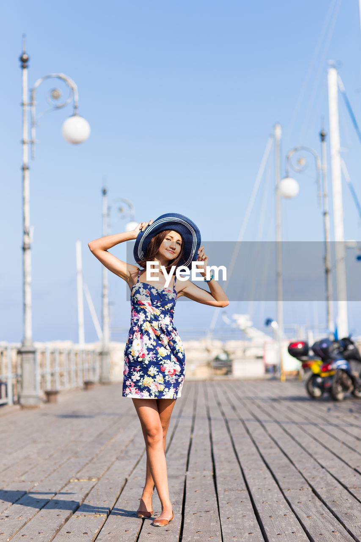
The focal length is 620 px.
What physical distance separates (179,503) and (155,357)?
133cm

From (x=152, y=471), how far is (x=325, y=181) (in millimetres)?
18369

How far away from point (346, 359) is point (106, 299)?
13098 mm

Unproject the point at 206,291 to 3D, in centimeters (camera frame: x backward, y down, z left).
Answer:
(-411, 14, -17)

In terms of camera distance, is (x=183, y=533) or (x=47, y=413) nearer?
(x=183, y=533)

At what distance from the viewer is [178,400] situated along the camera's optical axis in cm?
1354

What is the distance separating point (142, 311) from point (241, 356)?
20408mm

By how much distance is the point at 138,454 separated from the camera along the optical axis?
673cm

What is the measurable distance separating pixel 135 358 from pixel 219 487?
1770 mm

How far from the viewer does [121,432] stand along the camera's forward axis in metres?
8.53

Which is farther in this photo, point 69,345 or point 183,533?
point 69,345

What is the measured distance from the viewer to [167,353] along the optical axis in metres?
3.90

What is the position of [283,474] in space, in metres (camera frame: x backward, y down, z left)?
(-5.46, 1.80, -0.91)

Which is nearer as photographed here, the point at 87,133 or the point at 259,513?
the point at 259,513

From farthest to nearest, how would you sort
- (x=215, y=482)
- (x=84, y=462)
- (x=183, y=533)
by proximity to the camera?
(x=84, y=462)
(x=215, y=482)
(x=183, y=533)

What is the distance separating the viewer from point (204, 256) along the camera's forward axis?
4.02 metres

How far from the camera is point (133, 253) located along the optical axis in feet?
13.4

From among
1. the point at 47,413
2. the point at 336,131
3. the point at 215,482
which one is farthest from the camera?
the point at 336,131

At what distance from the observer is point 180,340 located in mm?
3992

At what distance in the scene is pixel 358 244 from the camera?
1441cm

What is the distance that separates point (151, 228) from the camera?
12.8 feet

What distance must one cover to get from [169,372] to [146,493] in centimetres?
87

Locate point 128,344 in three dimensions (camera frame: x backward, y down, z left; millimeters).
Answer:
(-3934, 468, 332)
